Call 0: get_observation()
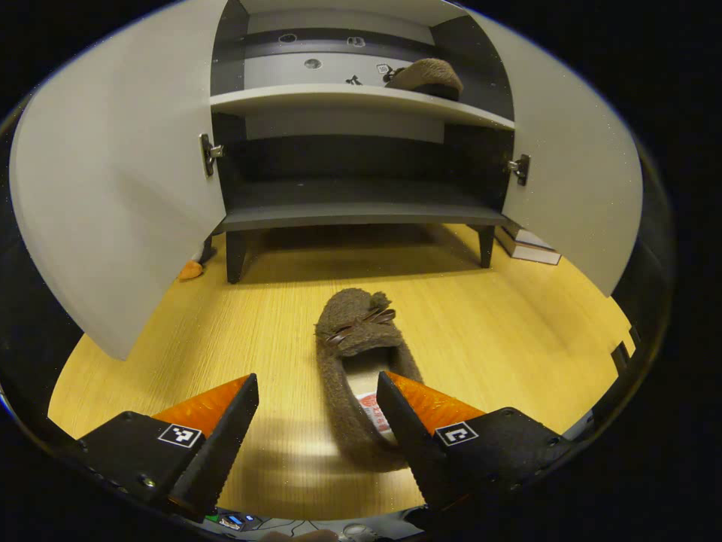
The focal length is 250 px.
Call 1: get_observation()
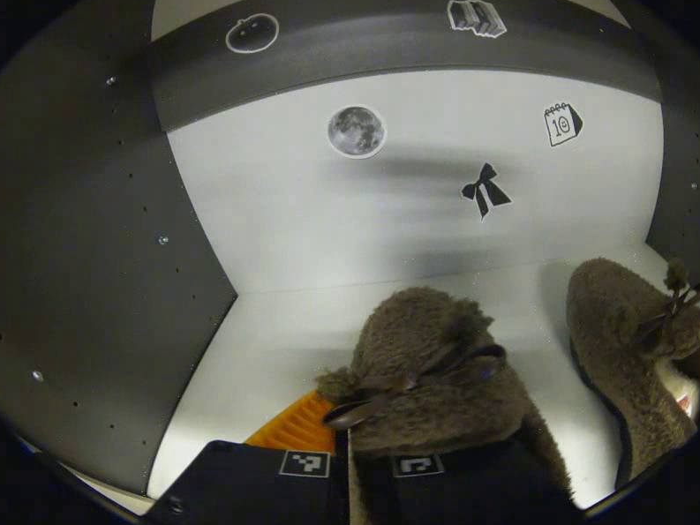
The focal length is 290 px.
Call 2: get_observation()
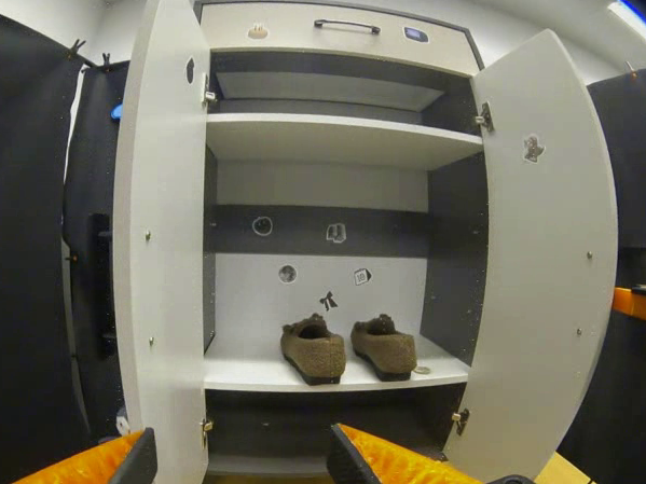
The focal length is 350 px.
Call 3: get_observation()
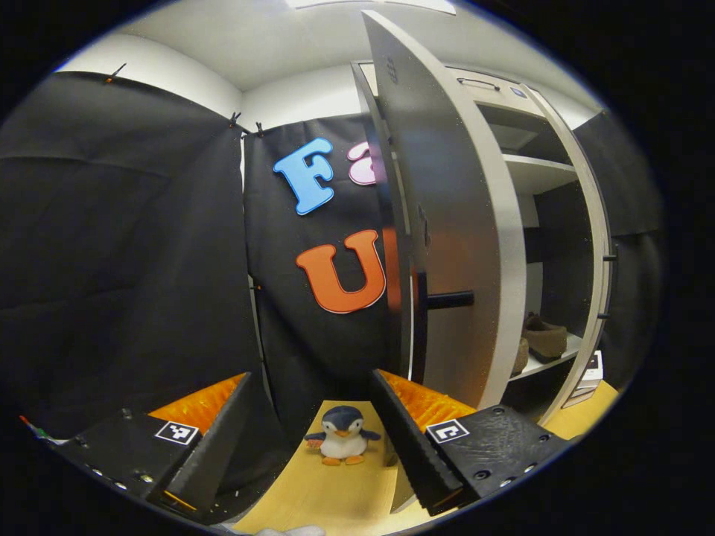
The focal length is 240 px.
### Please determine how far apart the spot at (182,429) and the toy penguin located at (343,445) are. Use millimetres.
approx. 561 mm

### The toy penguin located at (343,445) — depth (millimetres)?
approx. 427 mm

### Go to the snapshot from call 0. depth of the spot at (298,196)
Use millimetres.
approx. 353 mm

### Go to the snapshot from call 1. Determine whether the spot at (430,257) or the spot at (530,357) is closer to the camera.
the spot at (530,357)

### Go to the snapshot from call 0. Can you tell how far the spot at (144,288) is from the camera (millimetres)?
approx. 119 mm

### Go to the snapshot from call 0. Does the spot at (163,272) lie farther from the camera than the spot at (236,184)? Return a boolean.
false

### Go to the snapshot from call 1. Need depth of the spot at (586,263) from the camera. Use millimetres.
approx. 149 mm

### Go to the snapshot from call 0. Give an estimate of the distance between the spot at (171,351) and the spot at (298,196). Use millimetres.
approx. 320 mm

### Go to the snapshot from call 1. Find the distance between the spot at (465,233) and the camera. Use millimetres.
approx. 215 mm

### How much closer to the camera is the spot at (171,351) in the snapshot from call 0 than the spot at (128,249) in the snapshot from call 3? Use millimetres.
156 mm

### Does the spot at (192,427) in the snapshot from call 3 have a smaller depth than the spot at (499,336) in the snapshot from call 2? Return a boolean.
true

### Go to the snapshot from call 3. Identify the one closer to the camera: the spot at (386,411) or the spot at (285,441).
the spot at (386,411)

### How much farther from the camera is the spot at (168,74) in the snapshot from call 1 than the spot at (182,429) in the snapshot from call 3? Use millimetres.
89 mm

